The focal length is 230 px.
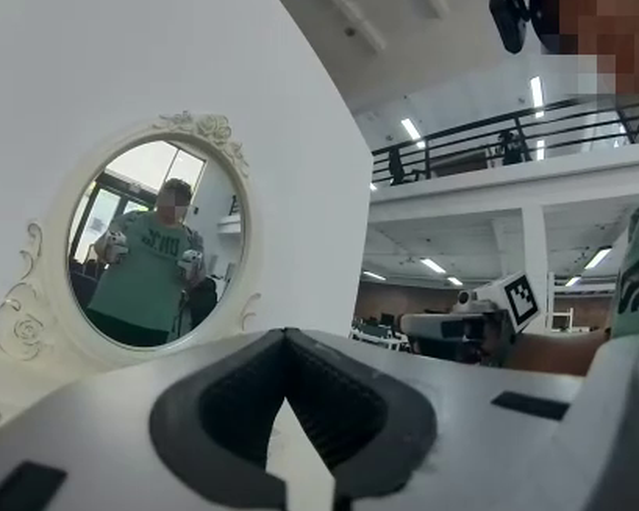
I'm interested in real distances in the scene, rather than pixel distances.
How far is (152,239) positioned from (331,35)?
501.8cm

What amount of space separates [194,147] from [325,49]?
4789mm

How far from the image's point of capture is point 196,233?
587 millimetres

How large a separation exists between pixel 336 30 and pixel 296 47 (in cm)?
404.7

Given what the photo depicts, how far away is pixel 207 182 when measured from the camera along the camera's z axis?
0.595 m

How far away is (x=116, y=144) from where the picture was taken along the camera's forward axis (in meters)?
0.372

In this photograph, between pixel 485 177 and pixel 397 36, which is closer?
pixel 485 177

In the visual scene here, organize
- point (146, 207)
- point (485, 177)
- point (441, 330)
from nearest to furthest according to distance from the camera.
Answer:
point (441, 330)
point (146, 207)
point (485, 177)

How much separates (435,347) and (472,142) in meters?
3.519

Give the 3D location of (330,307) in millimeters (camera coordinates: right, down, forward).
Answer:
(48, 216, 1001)

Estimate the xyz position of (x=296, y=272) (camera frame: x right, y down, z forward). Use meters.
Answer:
(-0.081, 0.062, 0.836)

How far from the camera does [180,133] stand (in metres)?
0.480

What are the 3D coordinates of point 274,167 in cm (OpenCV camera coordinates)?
(-14.7, -29.3, 74.1)

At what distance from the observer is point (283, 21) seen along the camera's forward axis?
758mm

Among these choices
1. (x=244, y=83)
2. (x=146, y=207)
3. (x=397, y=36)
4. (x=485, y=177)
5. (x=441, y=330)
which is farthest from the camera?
(x=397, y=36)

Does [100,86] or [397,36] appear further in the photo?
[397,36]

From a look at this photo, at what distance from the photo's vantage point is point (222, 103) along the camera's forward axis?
57.5 centimetres

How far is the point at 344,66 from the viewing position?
12.505 ft

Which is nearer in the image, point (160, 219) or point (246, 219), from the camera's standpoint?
point (160, 219)

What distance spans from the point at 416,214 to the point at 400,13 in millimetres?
3633

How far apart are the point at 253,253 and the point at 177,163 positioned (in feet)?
1.112

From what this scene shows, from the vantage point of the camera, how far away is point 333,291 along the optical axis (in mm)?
1015

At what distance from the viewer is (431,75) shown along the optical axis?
3.541 metres
